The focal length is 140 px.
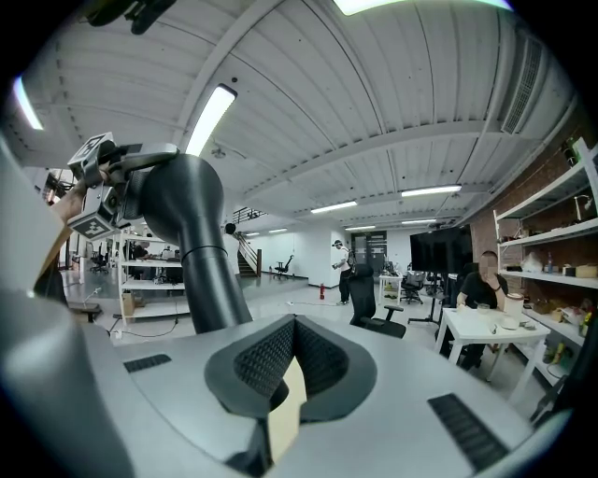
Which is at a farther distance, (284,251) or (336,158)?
(284,251)

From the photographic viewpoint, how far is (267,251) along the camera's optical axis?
22.737 ft

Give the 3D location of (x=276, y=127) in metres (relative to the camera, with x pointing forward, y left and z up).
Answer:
(1.621, 0.274, 1.624)

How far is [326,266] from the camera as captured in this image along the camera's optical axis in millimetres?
5525

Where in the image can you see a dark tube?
[192, 233]

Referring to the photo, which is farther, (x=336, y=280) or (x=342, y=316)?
(x=336, y=280)

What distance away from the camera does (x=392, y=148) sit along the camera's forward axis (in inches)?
70.24

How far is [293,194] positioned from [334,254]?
9.444ft

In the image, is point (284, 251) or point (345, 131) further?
point (284, 251)

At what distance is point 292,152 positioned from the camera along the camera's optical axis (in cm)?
216.8

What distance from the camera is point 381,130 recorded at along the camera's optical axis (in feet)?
4.820

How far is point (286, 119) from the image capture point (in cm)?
147.8

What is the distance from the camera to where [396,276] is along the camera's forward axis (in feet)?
11.221

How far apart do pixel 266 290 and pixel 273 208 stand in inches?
110.08

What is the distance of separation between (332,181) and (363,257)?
149.74 inches

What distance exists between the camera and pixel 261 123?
154.0 centimetres

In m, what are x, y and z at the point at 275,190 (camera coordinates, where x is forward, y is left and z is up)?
(3.623, 0.556, 1.436)

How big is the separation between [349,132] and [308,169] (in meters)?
0.950
